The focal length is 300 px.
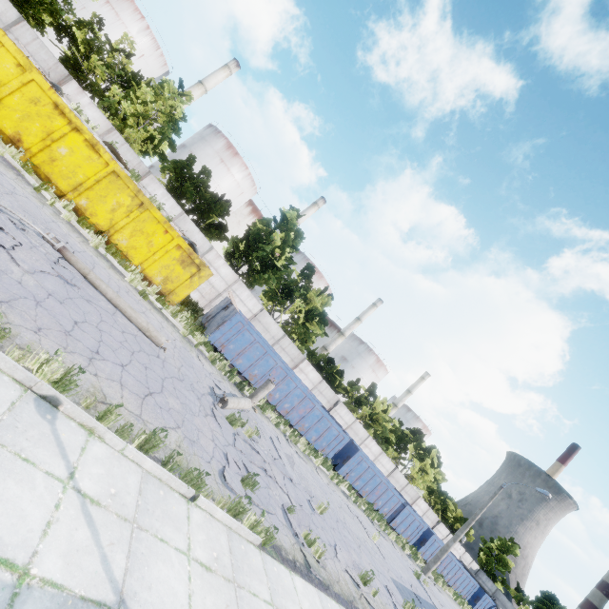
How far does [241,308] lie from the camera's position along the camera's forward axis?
75.5ft

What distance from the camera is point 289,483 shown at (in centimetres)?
1048

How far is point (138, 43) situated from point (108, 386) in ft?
181

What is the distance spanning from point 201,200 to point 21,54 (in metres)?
15.8

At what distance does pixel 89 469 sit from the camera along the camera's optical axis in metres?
3.93

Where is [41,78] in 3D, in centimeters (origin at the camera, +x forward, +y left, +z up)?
(1107, 957, 822)

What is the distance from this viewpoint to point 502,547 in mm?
45031

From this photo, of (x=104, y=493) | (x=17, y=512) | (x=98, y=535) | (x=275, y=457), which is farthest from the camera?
(x=275, y=457)

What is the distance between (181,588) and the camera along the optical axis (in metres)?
3.80

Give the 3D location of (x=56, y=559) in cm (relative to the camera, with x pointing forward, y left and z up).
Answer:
(287, 233, -241)

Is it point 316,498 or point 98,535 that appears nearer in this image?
point 98,535

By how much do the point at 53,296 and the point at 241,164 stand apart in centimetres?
4775

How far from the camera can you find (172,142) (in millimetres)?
21438

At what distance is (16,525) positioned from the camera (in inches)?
110

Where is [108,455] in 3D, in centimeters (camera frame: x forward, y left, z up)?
(439, 282, -217)

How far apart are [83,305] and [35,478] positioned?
4.85 meters

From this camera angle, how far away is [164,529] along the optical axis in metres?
4.26

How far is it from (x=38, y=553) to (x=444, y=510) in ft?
156

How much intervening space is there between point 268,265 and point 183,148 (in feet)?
114

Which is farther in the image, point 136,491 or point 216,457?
point 216,457

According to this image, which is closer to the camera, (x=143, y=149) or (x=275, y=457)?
(x=275, y=457)

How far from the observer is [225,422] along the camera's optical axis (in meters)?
9.45

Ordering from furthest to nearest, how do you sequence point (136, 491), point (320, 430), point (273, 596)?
point (320, 430), point (273, 596), point (136, 491)
